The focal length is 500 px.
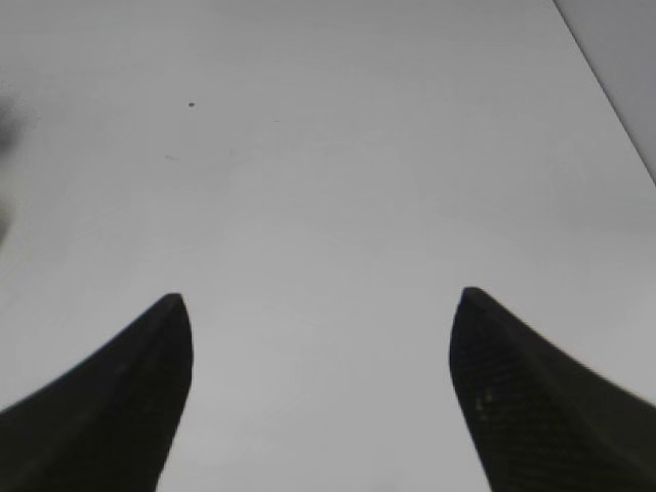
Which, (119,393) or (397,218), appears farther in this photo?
(397,218)

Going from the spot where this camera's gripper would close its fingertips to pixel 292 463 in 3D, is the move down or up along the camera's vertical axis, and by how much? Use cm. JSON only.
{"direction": "down", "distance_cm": 11.0}

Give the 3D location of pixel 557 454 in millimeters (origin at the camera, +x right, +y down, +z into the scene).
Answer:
(34, 34, 75)

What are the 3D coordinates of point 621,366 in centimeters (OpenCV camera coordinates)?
(18.6, 8.9, 32.4)

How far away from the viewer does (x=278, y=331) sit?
1.109ft

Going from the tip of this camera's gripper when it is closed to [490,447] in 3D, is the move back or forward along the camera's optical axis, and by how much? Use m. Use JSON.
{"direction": "back", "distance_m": 0.020}

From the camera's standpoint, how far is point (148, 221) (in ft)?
1.28

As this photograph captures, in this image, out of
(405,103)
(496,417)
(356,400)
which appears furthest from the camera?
(405,103)

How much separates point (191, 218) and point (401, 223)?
164mm

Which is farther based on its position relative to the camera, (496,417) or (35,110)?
(35,110)

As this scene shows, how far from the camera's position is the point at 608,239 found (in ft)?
1.25

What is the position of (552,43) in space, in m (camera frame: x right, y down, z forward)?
(0.231, -0.191, 0.526)

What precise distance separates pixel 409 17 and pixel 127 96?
307 mm

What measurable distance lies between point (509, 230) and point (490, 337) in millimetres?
307

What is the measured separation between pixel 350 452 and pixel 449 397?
0.07 meters

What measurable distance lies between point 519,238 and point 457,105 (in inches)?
6.01

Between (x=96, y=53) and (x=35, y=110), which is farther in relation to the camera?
(x=96, y=53)

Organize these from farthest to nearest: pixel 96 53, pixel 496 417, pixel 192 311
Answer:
pixel 96 53 > pixel 192 311 > pixel 496 417

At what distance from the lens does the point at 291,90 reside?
48.2cm

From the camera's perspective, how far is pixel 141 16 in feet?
1.82

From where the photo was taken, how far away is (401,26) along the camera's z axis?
1.785 ft

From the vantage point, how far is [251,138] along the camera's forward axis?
0.44 m

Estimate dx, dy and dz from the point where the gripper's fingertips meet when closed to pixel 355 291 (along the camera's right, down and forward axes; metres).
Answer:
(0.019, 0.020, 0.234)

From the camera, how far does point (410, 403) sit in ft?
1.02

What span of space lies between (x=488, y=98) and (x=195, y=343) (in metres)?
0.34

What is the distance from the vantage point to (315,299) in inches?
13.85

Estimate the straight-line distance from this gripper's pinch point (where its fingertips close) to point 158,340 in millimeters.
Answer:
40
